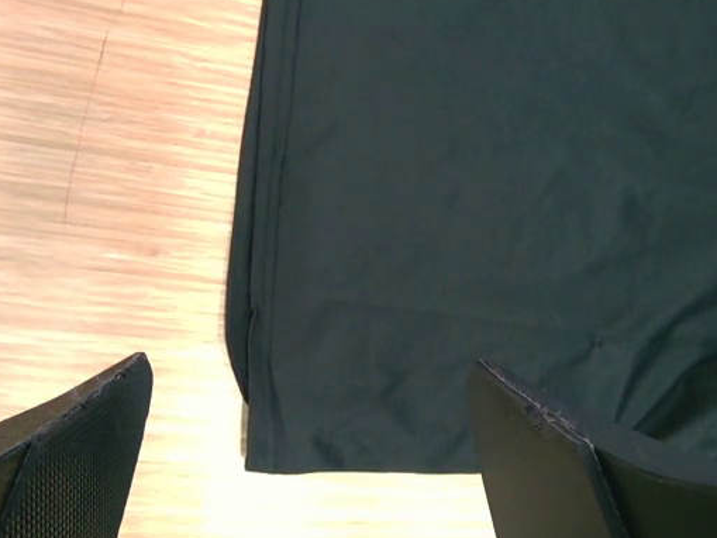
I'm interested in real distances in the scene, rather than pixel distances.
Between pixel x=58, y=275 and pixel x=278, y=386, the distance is 14 cm.
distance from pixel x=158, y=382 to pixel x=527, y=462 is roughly 25 cm
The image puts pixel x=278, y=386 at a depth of 32 cm.
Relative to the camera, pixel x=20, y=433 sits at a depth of 9 cm.
